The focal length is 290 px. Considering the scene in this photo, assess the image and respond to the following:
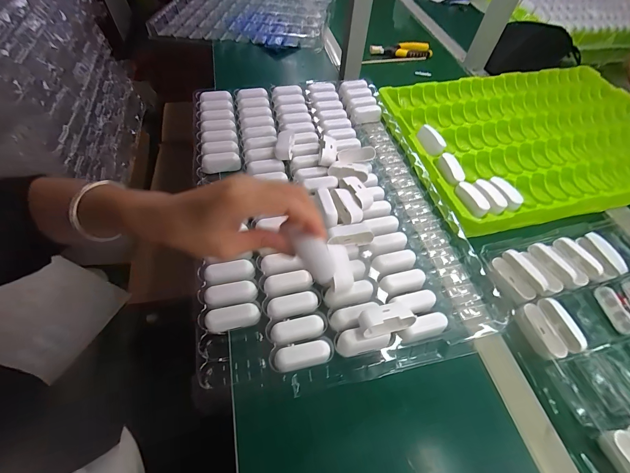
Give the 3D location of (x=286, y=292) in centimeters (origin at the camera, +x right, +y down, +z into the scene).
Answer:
(-3.7, 7.1, 36.6)

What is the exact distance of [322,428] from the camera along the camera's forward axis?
11.60 inches

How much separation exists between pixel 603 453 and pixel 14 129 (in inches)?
41.38

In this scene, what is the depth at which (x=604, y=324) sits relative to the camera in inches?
15.83

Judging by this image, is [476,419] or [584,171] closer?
[584,171]

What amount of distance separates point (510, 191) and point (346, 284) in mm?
326

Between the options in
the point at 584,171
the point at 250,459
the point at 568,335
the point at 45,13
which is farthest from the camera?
the point at 45,13

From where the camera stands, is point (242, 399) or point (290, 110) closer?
point (242, 399)

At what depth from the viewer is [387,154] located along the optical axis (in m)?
0.544

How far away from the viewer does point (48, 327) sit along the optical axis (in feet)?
1.786

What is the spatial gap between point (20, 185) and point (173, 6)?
77.4 cm

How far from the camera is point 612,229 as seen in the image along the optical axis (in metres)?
0.440

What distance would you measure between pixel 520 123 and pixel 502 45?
0.796 ft

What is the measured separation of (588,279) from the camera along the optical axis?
388mm

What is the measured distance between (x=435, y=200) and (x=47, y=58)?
33.74 inches

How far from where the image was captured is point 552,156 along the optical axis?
0.574 meters

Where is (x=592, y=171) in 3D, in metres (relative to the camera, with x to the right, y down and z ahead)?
(0.508, -0.118, 0.525)

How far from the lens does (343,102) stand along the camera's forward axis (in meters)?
0.611

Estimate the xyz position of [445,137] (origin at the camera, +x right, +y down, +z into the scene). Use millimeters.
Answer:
(262, -199, 575)

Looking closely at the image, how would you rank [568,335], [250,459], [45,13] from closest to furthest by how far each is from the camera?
[250,459] → [568,335] → [45,13]

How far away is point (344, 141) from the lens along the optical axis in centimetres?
52.7

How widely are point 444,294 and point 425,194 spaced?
0.178m

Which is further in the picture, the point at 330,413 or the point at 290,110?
the point at 290,110
